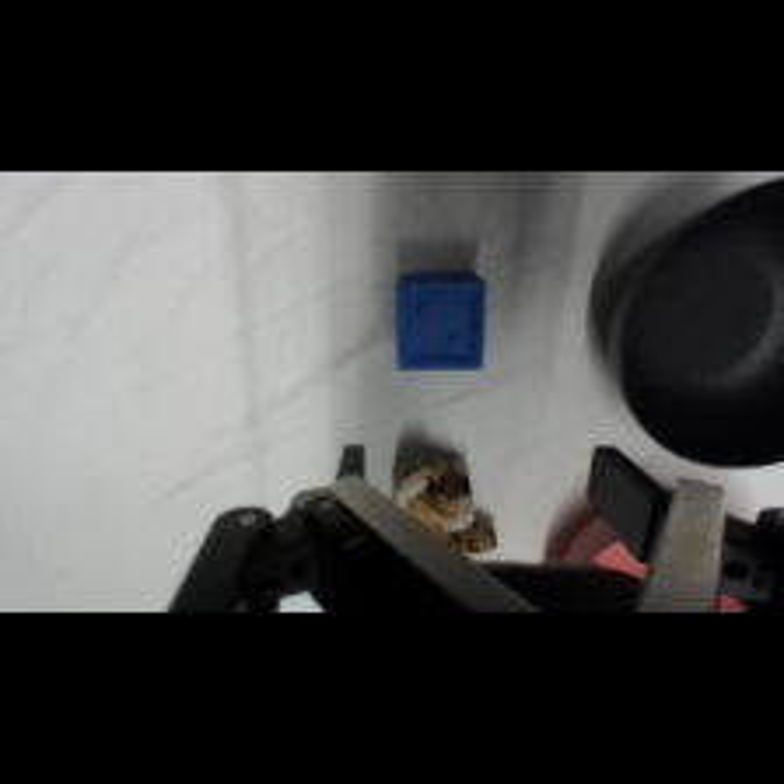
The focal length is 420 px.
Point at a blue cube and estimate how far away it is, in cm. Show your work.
Position in the image: (439, 316)
Edge pixels: (442, 274), (442, 369)
Apparent size = 369 − 274 = 95 px
Actual size ≈ 6.0 cm
Depth = focal length × actual size ÷ apparent size = 420 × 6.0 ÷ 95 = 26.5 cm
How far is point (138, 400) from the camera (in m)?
0.344
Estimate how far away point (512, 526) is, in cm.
37.3
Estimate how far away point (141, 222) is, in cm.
29.9
